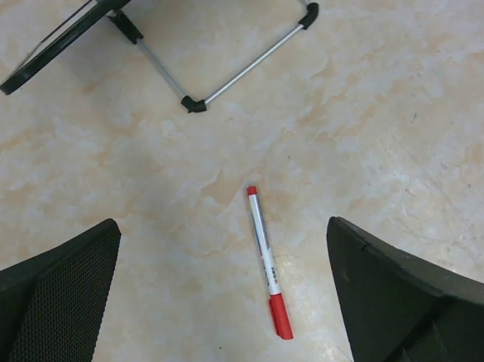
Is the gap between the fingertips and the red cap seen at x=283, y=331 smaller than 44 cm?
yes

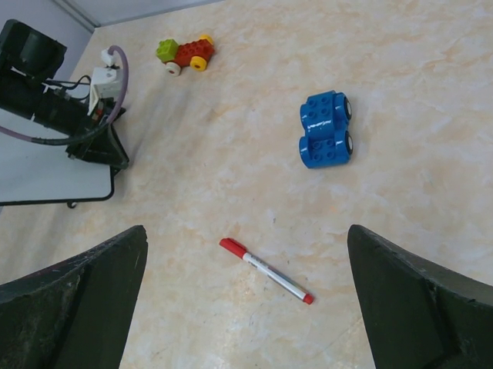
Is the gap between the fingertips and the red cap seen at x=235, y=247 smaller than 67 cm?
yes

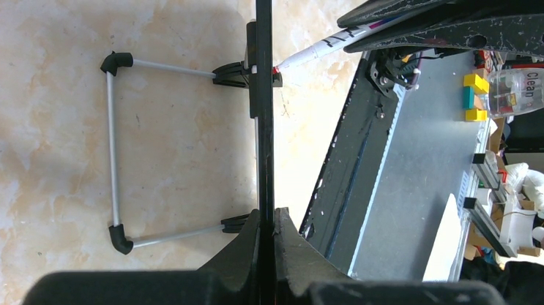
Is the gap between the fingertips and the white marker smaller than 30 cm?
yes

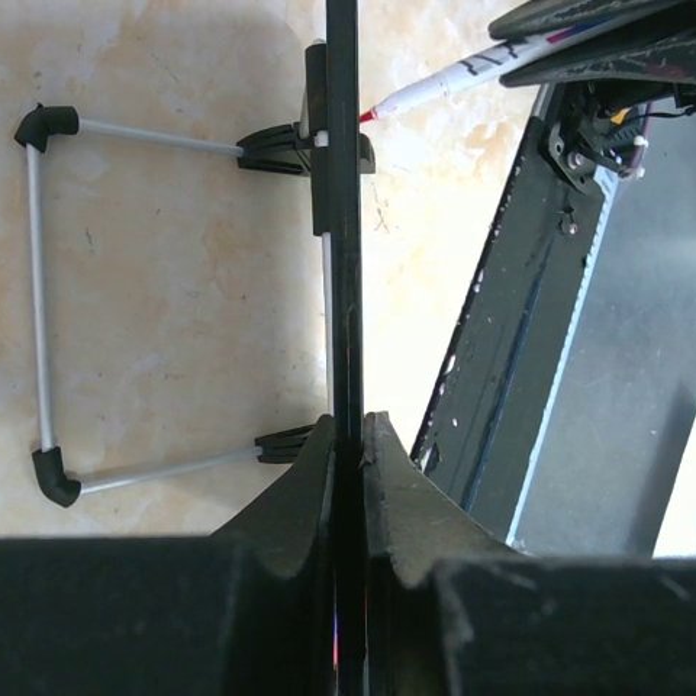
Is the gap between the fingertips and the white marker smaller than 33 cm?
yes

